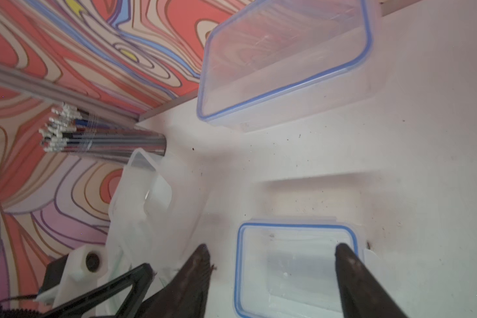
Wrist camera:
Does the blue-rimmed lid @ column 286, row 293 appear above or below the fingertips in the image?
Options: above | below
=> below
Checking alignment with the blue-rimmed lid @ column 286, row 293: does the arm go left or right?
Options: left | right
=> right
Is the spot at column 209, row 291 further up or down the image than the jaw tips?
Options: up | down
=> down
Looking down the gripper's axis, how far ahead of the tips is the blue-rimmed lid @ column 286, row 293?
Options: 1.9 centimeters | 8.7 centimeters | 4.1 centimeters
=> 8.7 centimeters
